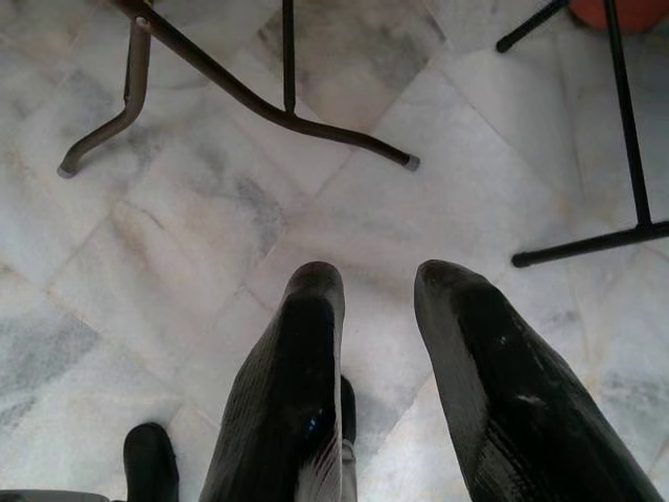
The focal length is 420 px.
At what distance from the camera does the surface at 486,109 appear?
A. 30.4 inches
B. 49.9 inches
A

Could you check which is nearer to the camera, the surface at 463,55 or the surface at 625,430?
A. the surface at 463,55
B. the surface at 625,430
B

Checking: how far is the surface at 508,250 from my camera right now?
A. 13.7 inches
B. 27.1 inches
B

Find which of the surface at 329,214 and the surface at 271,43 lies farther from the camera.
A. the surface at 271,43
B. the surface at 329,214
A

